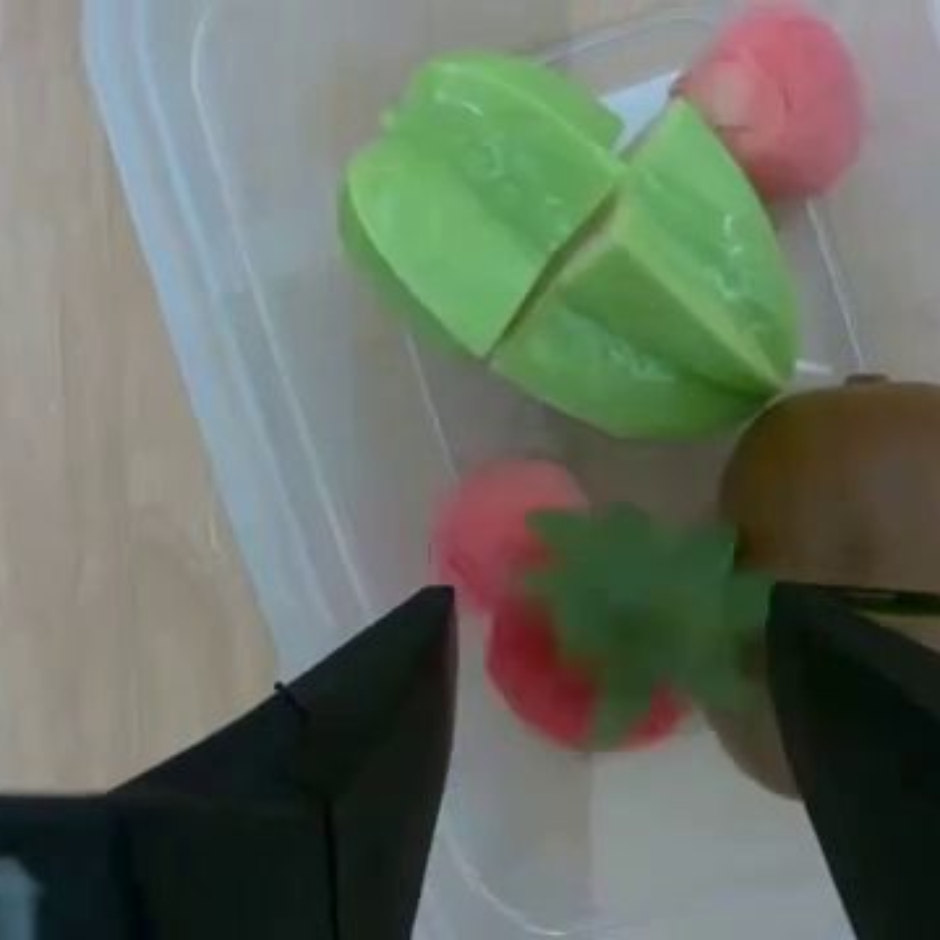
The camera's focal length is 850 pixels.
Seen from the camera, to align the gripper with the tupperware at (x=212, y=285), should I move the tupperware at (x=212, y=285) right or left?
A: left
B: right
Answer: B
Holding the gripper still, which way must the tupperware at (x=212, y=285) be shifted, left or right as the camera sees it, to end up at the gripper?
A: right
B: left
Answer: A
